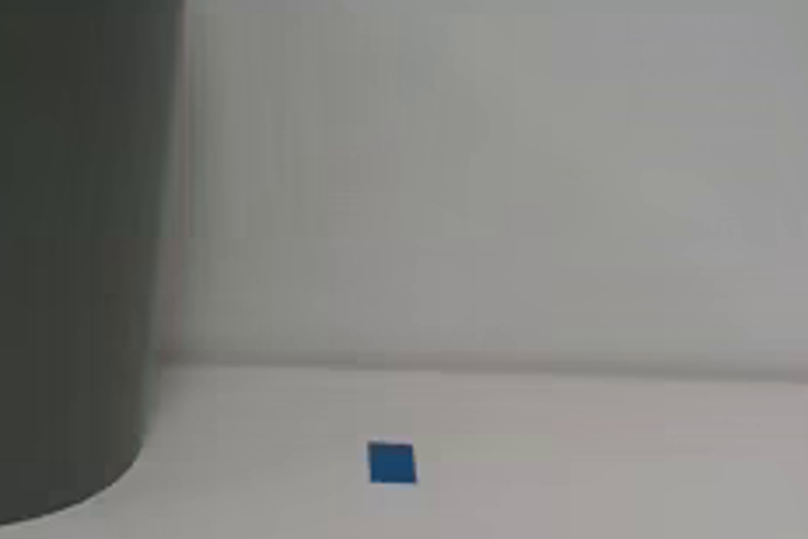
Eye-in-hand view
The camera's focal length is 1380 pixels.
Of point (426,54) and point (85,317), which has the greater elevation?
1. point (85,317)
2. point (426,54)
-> 2. point (426,54)
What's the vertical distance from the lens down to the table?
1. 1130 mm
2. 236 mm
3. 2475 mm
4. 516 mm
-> 2. 236 mm
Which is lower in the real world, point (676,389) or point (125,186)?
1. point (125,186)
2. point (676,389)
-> 2. point (676,389)
